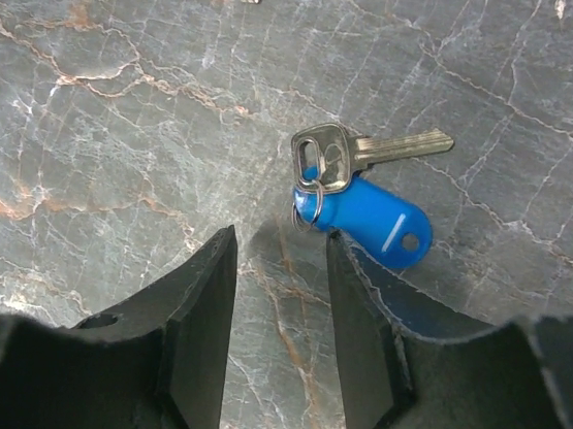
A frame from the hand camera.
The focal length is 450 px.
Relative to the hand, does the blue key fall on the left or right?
right
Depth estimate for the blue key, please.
14.4cm
